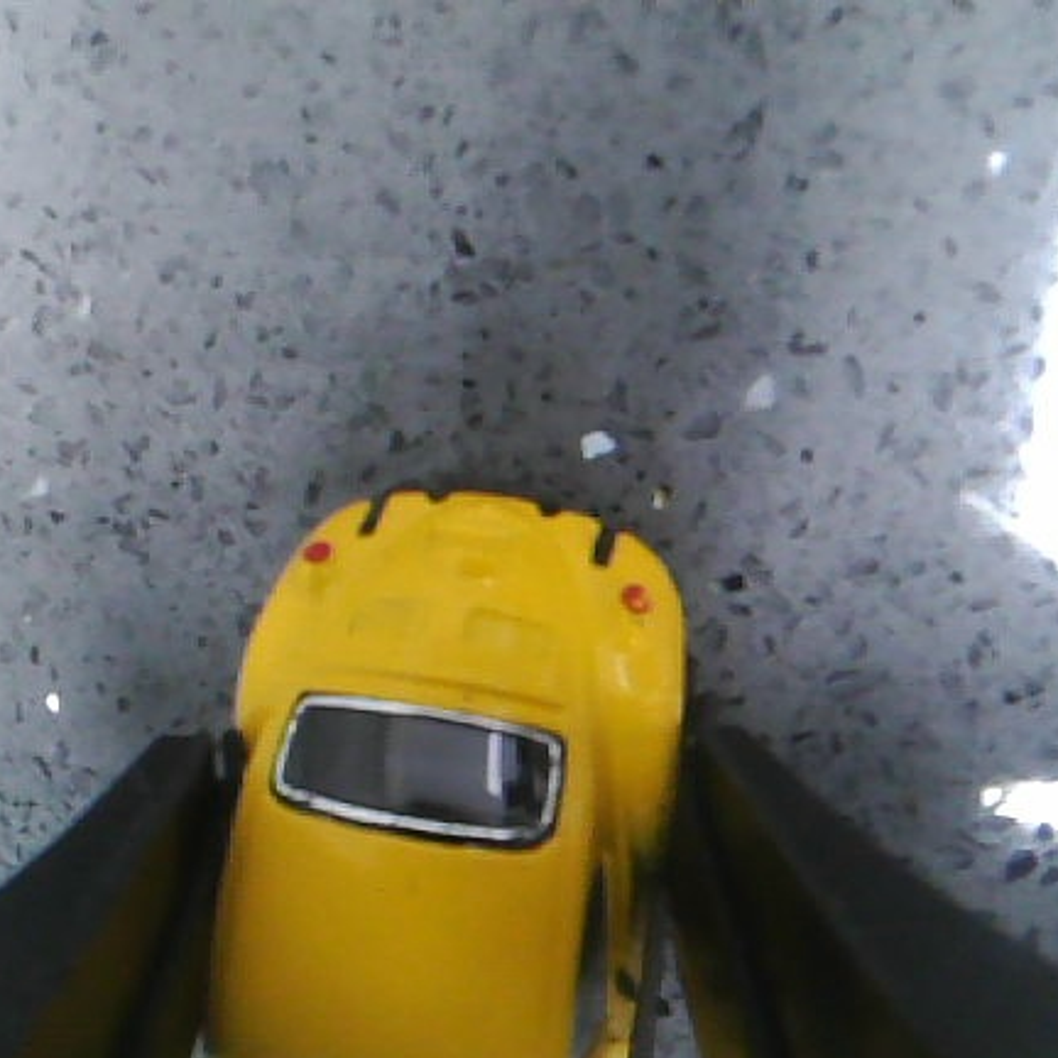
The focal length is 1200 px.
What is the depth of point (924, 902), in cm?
8.3
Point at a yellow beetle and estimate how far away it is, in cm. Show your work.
Position in the image: (461, 684)
Opposite edges: (235, 823), (652, 862)
Apparent span = √((652 - 235)² + (862 - 823)²) = 419 px
Real span ≈ 3.9 cm
Depth = focal length × real span / apparent span = 1200 × 3.9 / 419 = 11.2 cm
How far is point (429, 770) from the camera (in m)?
0.105
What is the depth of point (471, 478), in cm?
13.4
